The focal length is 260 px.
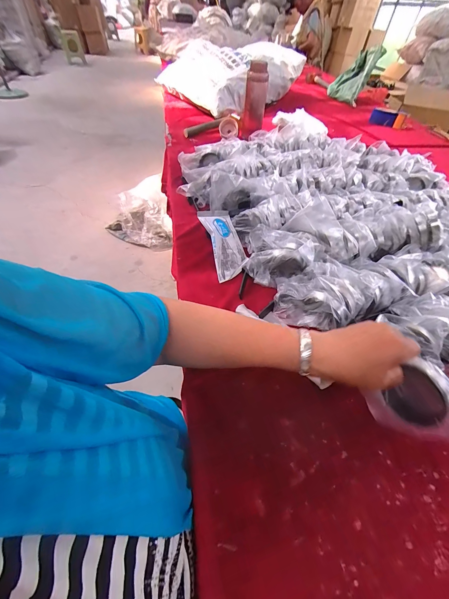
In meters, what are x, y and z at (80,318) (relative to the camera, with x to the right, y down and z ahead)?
(-0.115, 0.015, 0.204)

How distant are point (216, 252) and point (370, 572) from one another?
489mm

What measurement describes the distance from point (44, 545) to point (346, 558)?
0.943ft

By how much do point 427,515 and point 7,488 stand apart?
405 mm

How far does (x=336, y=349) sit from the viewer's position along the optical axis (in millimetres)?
274

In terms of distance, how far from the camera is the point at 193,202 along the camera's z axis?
682 mm

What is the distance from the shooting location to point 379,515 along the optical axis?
0.949 ft

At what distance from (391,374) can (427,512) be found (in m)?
0.17

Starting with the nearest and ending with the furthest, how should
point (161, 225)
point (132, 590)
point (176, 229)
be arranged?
point (132, 590) < point (176, 229) < point (161, 225)

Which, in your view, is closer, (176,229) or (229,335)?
(229,335)

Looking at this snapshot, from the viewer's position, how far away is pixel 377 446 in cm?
33.3

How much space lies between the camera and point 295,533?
274mm

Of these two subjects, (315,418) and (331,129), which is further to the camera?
(331,129)

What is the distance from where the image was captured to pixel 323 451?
32.6 centimetres

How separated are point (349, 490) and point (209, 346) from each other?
0.24m

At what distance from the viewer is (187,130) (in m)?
1.03

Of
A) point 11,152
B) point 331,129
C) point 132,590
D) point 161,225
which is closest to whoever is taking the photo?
point 132,590

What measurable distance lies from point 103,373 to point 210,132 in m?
1.11

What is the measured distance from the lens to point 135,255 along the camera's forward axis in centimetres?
171.6

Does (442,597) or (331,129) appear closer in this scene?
(442,597)

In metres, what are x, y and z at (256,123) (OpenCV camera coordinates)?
(0.128, -0.711, 1.036)

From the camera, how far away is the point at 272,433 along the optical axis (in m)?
0.34

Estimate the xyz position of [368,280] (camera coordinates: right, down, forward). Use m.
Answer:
(0.228, -0.029, 0.406)
